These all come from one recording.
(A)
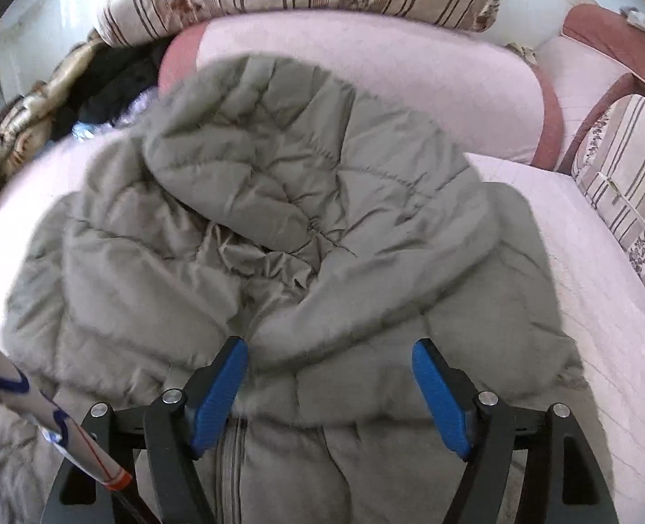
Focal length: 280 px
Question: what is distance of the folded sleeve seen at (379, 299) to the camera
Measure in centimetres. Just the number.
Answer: 12.2

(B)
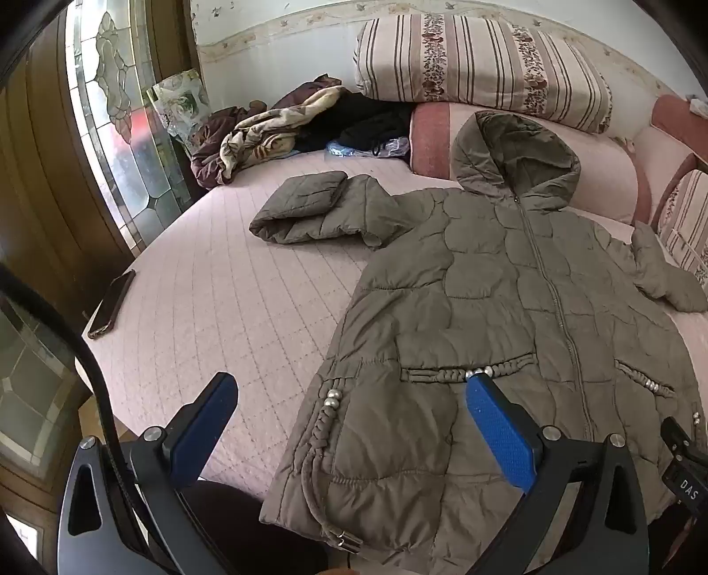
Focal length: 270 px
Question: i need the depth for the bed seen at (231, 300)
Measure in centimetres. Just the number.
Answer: 32.5

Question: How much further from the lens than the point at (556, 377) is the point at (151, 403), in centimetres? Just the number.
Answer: 5.1

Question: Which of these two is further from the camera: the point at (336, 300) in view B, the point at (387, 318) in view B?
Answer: point at (336, 300) in view B

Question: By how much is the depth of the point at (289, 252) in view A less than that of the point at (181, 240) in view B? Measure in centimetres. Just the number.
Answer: 32.9

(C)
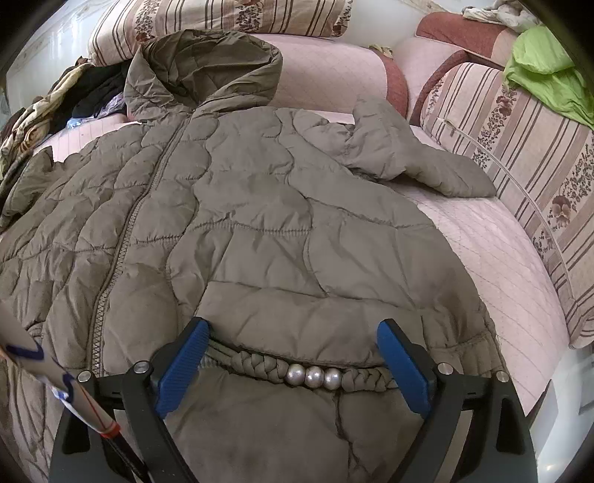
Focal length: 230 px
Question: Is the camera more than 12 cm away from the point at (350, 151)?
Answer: Yep.

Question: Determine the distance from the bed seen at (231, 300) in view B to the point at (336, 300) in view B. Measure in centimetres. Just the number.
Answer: 13.8

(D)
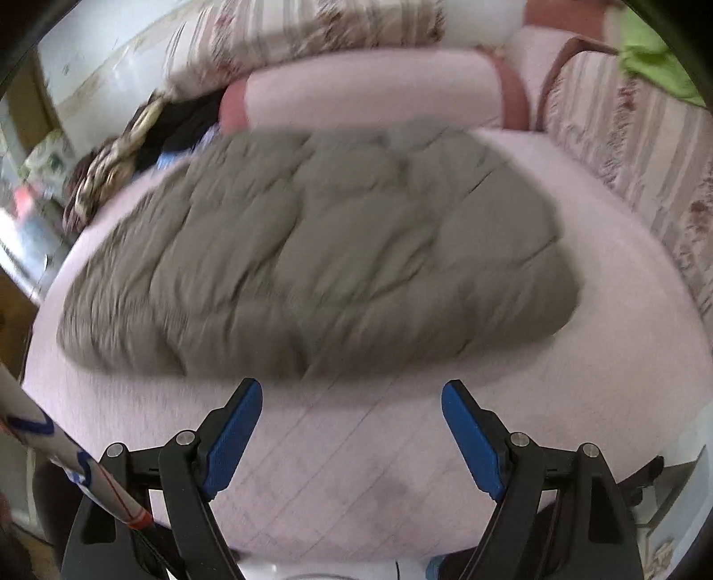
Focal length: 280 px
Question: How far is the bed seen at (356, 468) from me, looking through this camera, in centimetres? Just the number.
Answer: 16.3

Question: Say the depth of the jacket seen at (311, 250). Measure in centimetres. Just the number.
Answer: 16.1

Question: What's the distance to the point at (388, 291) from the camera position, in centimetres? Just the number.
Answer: 14.5

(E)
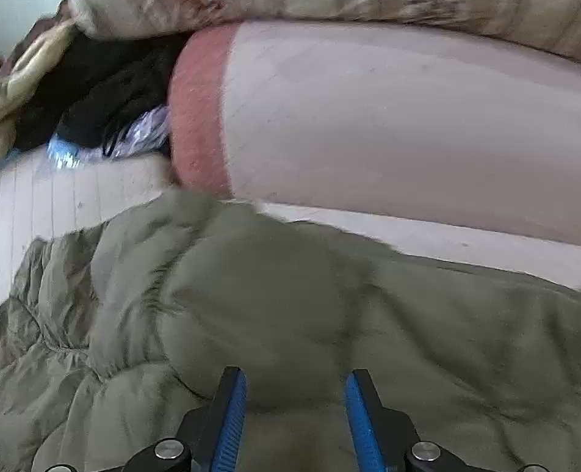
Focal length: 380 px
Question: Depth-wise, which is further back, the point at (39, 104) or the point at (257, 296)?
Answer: point at (39, 104)

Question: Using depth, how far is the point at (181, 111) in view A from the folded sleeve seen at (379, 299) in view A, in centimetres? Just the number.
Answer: 14.1

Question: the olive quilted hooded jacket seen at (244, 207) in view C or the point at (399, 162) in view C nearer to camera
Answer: olive quilted hooded jacket seen at (244, 207) in view C

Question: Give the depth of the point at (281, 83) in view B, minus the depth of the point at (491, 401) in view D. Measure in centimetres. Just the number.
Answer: 60.1

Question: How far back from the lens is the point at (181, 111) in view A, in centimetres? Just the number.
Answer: 11.9

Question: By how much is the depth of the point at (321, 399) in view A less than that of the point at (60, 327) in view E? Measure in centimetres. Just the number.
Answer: 9.9

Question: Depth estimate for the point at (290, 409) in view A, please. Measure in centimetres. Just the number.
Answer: 11.6

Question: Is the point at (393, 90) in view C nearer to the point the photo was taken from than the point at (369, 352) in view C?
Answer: Nope.

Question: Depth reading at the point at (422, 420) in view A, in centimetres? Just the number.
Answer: 12.0

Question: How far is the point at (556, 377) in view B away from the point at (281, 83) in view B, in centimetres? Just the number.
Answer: 115.1

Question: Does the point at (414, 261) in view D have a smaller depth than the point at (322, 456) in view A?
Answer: Nope.

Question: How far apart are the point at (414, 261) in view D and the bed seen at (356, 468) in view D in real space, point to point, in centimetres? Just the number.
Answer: 14.0

